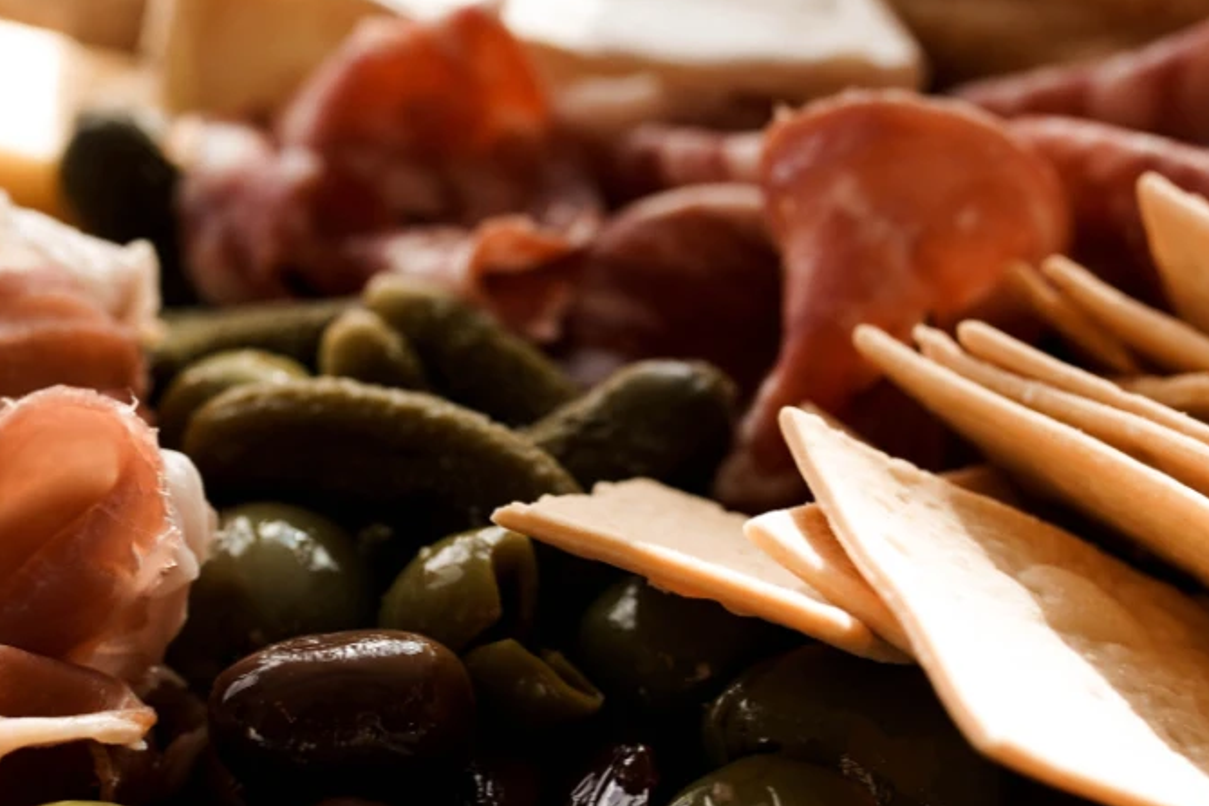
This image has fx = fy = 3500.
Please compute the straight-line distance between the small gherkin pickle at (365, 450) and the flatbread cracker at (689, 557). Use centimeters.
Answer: approximately 4.1 cm
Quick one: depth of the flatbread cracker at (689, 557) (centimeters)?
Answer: approximately 30.7 cm
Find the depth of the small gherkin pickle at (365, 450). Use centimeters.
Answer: approximately 33.6 cm
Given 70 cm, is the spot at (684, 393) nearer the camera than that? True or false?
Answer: true
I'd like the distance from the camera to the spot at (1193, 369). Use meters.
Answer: approximately 0.334 m
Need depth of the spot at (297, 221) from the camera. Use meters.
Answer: approximately 0.394 m
